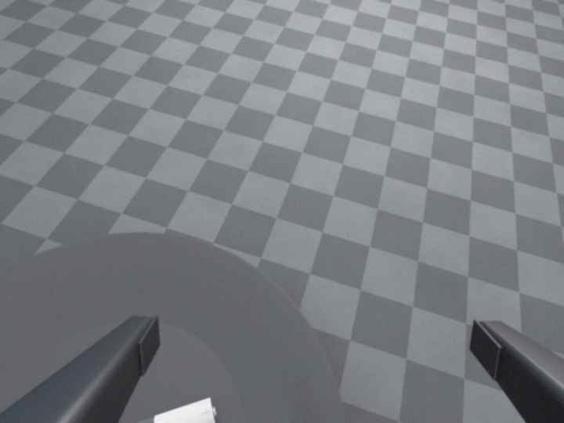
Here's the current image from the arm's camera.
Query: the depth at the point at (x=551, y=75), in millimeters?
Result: 430
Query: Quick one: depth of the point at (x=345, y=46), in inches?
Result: 16.9
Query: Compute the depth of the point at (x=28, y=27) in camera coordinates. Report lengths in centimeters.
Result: 40.4
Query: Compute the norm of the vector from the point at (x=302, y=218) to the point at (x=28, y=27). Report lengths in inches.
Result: 14.0
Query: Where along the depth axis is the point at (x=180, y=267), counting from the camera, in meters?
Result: 0.246
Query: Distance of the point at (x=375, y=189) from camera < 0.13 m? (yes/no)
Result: No
